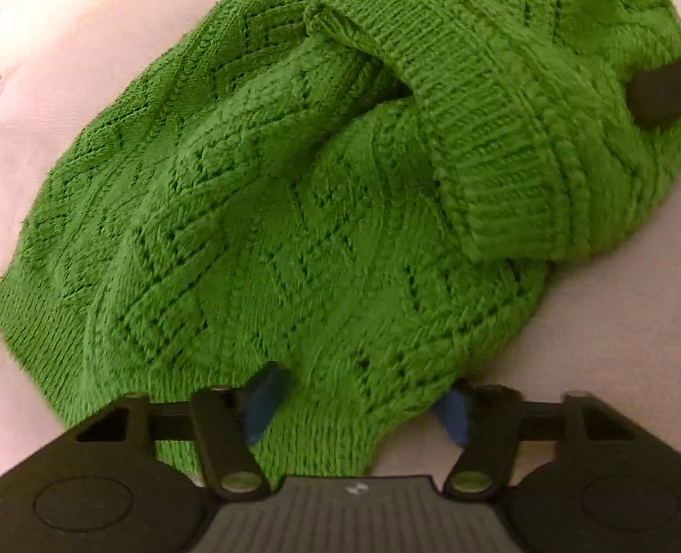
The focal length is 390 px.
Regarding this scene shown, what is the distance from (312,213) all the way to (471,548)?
0.449 ft

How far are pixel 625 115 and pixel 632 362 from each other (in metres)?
0.079

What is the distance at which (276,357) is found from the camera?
5.99 inches

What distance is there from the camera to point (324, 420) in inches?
5.35

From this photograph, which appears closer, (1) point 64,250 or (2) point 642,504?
(2) point 642,504

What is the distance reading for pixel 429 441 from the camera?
0.130 meters

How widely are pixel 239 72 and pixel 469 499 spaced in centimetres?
22.2

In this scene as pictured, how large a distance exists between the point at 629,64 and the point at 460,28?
0.203 ft

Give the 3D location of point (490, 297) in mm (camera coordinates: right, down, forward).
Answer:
(49, 7, 122)

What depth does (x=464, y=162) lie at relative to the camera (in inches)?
4.34

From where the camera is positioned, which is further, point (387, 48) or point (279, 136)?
point (279, 136)

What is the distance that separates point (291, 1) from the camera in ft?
0.590

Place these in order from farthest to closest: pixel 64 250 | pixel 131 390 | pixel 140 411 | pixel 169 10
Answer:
1. pixel 169 10
2. pixel 64 250
3. pixel 131 390
4. pixel 140 411

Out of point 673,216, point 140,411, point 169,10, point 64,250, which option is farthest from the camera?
point 169,10

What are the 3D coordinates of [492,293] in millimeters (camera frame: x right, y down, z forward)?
(50, 6, 123)

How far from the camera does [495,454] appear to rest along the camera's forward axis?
68 mm

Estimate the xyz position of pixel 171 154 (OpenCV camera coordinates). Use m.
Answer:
(-0.097, -0.069, 0.202)

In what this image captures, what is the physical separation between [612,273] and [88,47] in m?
0.412

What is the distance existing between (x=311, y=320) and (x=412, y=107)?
0.292ft

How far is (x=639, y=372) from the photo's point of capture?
98 millimetres

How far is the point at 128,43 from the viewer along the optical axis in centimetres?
23.5

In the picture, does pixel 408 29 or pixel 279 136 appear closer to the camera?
pixel 408 29

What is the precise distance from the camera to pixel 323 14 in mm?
139
